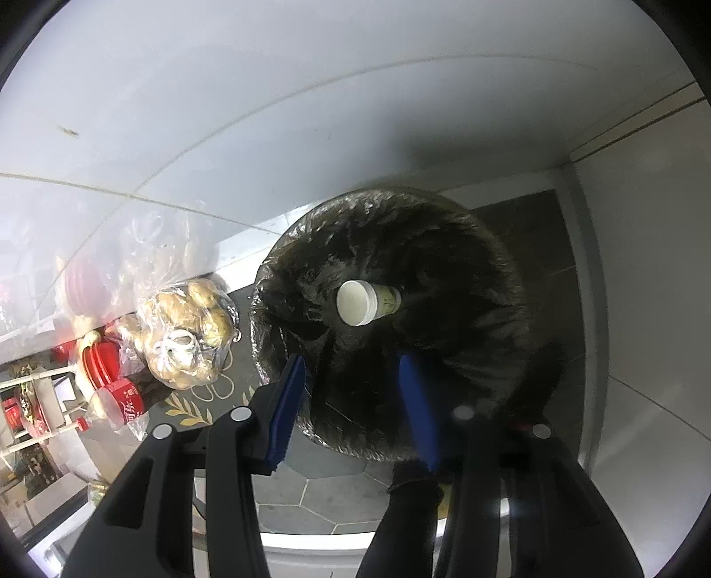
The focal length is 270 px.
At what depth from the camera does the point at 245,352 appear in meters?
0.573

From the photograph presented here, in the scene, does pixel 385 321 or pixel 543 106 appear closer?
pixel 543 106

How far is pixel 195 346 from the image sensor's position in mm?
485

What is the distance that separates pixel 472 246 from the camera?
0.239 meters

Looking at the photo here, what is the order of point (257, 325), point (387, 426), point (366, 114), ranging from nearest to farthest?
point (366, 114), point (257, 325), point (387, 426)

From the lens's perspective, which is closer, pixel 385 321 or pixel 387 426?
pixel 387 426

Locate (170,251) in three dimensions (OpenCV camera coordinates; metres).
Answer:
(-0.240, -0.061, 0.304)

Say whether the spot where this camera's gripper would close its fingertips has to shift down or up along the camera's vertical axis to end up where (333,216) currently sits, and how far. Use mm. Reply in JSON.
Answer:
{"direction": "up", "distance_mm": 106}

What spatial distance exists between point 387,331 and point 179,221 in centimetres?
33.3

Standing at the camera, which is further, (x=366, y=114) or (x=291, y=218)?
(x=291, y=218)

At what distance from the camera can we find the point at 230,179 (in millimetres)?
198

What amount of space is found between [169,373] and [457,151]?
65.7cm

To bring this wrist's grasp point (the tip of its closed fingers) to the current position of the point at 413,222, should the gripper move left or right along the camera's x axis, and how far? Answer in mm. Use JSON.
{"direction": "right", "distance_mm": 59}

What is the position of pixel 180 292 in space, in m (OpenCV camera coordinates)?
(-0.360, -0.010, 0.497)

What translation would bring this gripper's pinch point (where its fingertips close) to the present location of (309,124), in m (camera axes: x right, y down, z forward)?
(-0.028, -0.154, 0.030)

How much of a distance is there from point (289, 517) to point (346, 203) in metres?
0.891

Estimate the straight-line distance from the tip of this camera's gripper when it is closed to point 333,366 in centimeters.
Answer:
22.2

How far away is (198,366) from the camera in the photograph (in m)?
0.494

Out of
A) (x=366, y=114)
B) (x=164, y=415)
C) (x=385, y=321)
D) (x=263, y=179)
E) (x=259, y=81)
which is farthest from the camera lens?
(x=164, y=415)

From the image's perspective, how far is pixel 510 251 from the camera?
486mm

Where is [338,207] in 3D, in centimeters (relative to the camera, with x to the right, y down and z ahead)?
(-1.1, -7.8, 22.8)

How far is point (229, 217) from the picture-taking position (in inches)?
11.20

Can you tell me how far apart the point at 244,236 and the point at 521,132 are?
41.2 cm

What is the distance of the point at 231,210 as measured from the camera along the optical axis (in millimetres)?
266

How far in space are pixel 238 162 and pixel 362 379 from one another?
0.948ft

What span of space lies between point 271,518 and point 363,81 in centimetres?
102.8

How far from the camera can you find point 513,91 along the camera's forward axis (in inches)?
5.80
